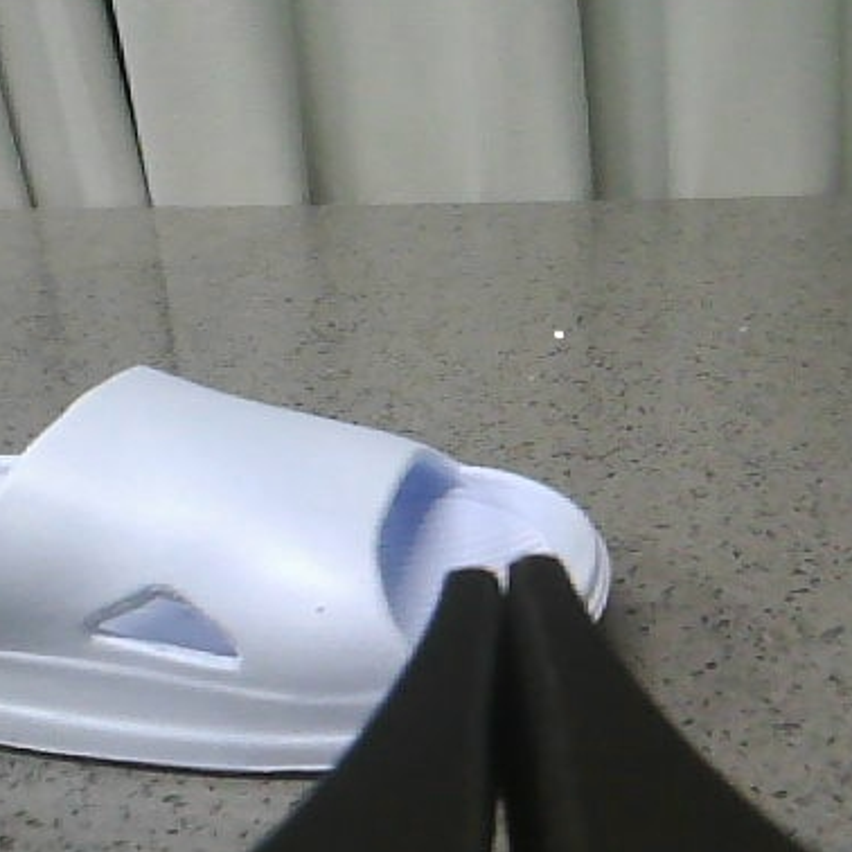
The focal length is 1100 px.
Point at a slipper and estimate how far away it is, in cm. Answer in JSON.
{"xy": [194, 582], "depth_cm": 22.2}
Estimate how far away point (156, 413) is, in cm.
25.6
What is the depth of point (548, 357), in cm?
42.1
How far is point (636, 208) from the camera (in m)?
0.607
